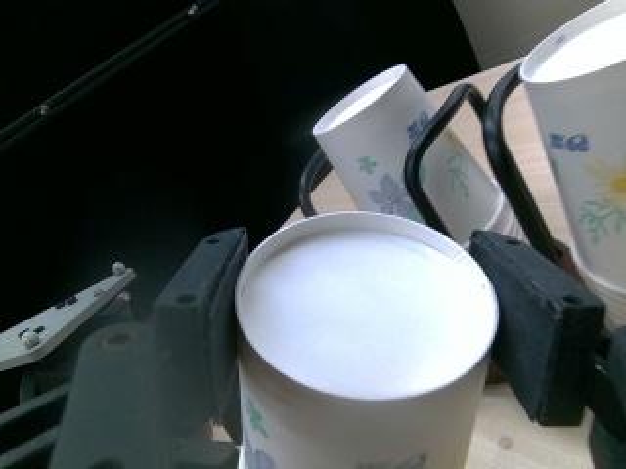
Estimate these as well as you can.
Operator: Find the real distance, not the image one, between the surface at column 14, row 120 and the surface at column 249, row 208.
Robot: 23.7 in
Operator: Quick one: depth of the surface at column 581, row 346?
Robot: 2.7 in
Operator: Assess if the surface at column 51, row 102 is at a larger distance from the camera than the surface at column 576, row 55.
Robot: yes
Operator: How far off is the surface at column 30, row 296 from whoever took this picture?
Robot: 40.3 in
